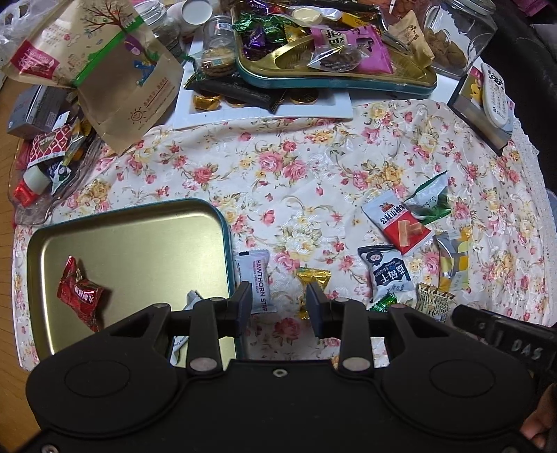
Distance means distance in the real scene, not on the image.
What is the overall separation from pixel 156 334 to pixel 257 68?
282 mm

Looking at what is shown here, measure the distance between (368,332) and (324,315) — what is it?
0.027m

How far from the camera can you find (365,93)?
0.318m

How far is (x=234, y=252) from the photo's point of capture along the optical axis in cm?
27.2

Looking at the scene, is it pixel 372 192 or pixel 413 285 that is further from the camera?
pixel 372 192

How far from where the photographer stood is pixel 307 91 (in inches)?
12.30

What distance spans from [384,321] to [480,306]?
0.898 ft

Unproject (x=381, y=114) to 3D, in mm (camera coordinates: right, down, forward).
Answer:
(132, -148, 300)

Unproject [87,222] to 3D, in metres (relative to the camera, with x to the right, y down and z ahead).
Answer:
(-0.247, -0.006, 0.263)

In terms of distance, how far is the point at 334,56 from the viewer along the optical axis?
0.241 meters

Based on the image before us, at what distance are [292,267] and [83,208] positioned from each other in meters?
0.284

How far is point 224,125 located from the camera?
280mm

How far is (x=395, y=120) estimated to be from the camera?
299 millimetres

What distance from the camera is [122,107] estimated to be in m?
0.254

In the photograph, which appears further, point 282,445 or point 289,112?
point 289,112

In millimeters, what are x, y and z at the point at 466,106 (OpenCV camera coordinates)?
(297, -194, 304)

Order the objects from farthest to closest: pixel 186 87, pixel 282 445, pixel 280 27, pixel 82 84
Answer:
pixel 186 87
pixel 280 27
pixel 82 84
pixel 282 445

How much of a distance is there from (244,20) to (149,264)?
13.00 inches

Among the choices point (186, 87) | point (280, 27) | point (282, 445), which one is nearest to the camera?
point (282, 445)

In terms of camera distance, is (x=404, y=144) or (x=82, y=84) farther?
(x=404, y=144)

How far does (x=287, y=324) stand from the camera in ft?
0.840

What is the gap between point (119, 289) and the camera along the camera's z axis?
0.847ft

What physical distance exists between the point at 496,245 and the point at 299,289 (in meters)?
0.290
